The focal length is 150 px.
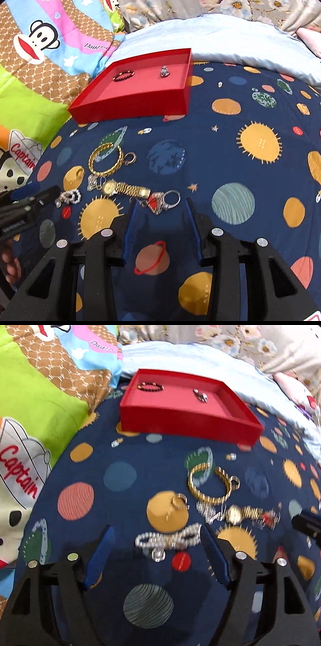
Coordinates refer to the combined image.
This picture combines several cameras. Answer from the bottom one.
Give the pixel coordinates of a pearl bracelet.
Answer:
(168, 540)

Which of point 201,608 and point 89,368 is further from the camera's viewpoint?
point 89,368

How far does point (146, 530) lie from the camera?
15.1 cm

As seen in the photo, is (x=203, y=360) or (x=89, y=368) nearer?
(x=89, y=368)

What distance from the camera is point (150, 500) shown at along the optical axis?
0.17 m

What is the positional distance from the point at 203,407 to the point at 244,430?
0.445ft

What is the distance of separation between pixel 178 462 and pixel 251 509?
12.2 centimetres

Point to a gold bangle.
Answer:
(208,483)

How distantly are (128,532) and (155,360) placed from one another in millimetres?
561

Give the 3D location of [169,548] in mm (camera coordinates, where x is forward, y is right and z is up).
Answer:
(144, 10, -63)

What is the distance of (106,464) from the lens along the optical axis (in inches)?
7.51

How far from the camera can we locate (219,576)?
69 mm

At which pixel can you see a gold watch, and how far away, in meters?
(237, 514), 0.171 meters

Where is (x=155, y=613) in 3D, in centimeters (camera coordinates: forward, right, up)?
(10.6, -0.3, -12.2)

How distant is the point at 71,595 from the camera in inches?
1.68

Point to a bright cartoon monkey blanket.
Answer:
[8,436]

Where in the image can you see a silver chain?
(208, 510)

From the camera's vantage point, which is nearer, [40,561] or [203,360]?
[40,561]

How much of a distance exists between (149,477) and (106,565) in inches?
4.46

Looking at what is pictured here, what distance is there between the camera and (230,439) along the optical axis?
23.5 cm

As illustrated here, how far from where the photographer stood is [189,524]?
160 millimetres

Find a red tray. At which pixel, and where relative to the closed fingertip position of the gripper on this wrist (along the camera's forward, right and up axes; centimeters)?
[188,422], offset (8.2, 4.7, 12.9)

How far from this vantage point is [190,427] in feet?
0.72
